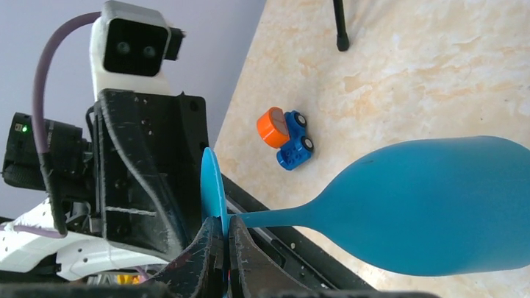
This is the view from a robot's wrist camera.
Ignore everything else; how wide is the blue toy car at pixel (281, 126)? My estimate is 3.0in.
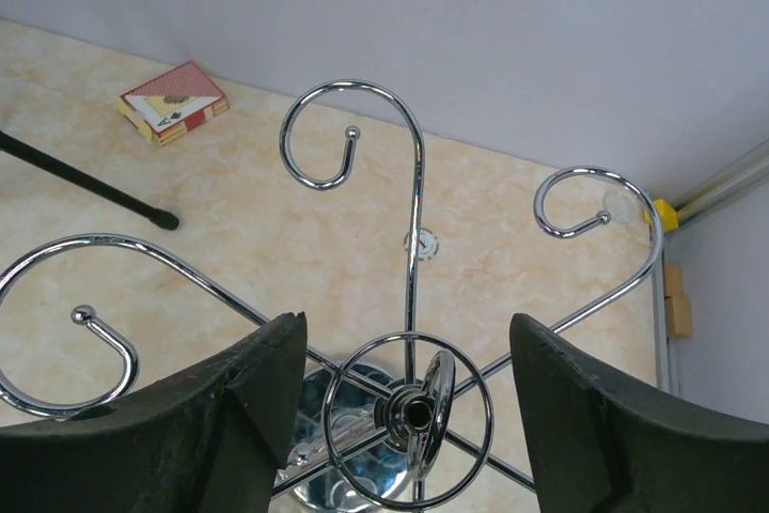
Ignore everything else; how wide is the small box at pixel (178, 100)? My estimate is 3.8in.
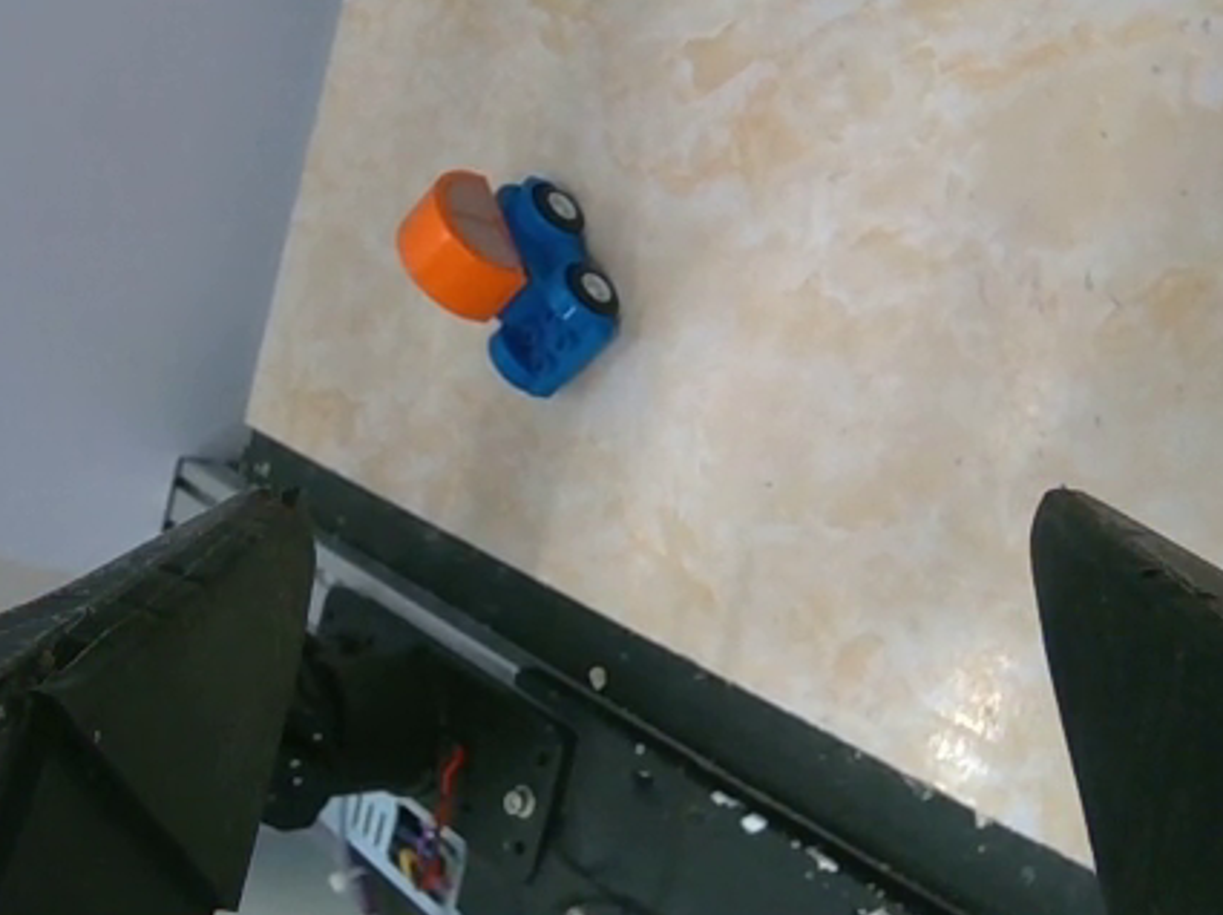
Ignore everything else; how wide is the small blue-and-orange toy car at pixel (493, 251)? My estimate is 4.0in.
